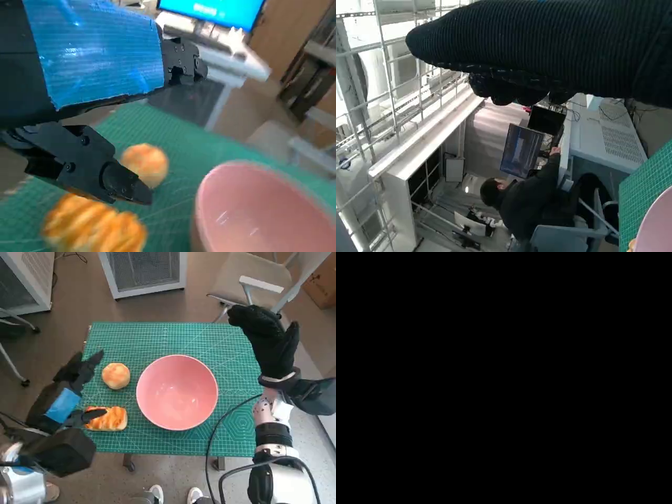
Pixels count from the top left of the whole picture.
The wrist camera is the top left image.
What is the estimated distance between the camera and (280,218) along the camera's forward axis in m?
0.30

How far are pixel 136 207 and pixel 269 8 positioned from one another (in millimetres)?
4255

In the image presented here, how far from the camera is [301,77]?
285.1cm

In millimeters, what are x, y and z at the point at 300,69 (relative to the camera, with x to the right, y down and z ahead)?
(1921, -844, 2952)

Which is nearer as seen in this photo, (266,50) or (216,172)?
(216,172)

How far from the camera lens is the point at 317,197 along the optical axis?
1.475 feet

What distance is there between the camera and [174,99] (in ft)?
5.29

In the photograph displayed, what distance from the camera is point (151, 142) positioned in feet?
1.41

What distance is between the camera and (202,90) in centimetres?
155.6

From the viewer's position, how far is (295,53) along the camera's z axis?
11.147 feet

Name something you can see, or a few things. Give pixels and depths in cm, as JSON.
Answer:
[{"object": "round bun", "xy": [146, 164], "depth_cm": 31.3}, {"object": "long bread", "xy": [94, 231], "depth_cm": 21.6}]

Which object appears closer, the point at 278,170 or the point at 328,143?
the point at 278,170

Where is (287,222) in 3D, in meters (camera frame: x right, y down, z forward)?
(0.174, 0.139, 0.296)

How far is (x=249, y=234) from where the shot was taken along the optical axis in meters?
0.31

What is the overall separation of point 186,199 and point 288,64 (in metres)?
3.97

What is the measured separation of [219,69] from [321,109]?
69.63 inches

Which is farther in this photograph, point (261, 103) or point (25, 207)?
point (261, 103)

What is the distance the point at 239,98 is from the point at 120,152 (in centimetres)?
269.3
